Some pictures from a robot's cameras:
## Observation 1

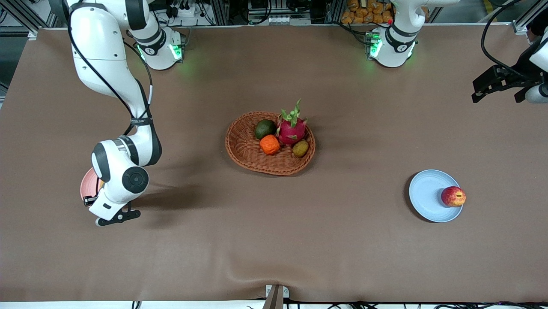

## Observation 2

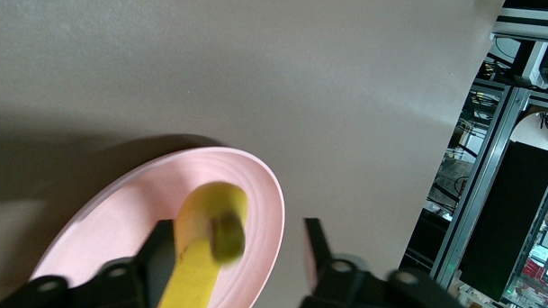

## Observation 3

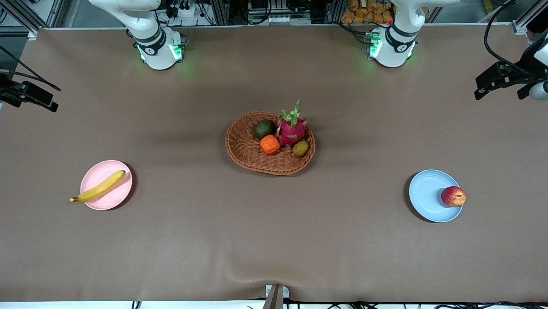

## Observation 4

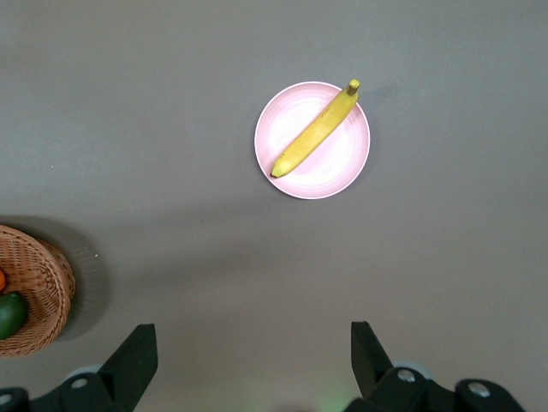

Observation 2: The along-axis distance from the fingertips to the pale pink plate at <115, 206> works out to four centimetres.
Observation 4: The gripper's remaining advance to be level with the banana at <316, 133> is thirty-nine centimetres.
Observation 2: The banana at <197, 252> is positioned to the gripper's left.
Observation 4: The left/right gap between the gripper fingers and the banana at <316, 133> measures eight centimetres to the right.
